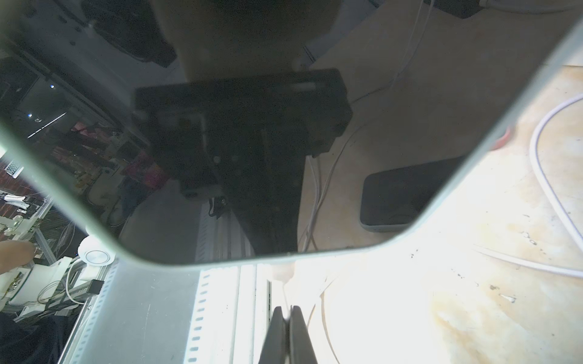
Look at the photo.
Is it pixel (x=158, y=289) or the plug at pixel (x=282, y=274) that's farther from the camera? It would be pixel (x=158, y=289).
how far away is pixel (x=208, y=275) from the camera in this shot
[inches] 12.4 in, roughly.
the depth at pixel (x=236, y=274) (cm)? Estimated at 28.5 cm.
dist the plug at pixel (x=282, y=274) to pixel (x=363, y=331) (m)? Approximately 0.102 m.
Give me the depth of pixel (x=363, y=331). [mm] The depth is 181 mm.
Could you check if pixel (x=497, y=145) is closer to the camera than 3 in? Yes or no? No
